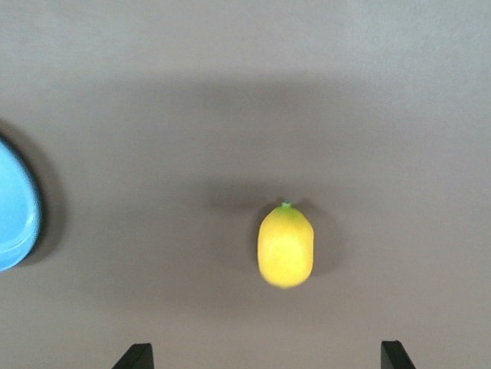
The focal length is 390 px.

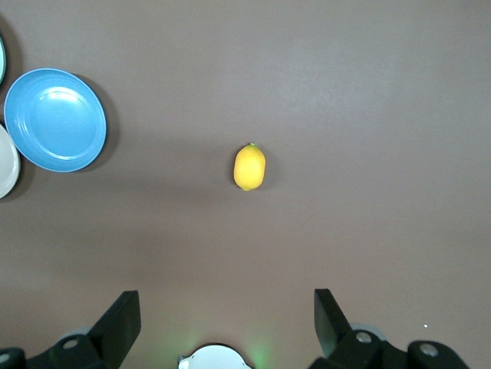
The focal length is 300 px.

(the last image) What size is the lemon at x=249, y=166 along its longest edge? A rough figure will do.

4 inches.

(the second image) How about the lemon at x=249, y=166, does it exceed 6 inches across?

No.

